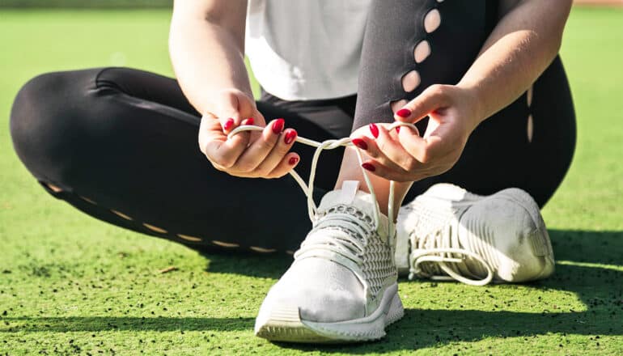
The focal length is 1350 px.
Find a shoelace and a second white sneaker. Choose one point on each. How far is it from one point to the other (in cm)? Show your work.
Shoelace: pixel (311, 178), depth ≈ 127.5 cm
Second white sneaker: pixel (473, 237), depth ≈ 139.6 cm
Difference in the image plane ≈ 17.8 cm
Depth difference = 139.6 - 127.5 = 12.1 cm
Total distance = √(difference in the image plane² + depth difference²) = √(17.8² + 12.1²) = 21.5 cm
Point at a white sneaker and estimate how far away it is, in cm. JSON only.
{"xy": [337, 277], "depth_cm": 120.7}
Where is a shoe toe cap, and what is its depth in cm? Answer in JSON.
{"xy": [318, 293], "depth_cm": 117.7}
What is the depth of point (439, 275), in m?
1.43
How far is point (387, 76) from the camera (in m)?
1.28
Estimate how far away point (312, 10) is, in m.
1.55
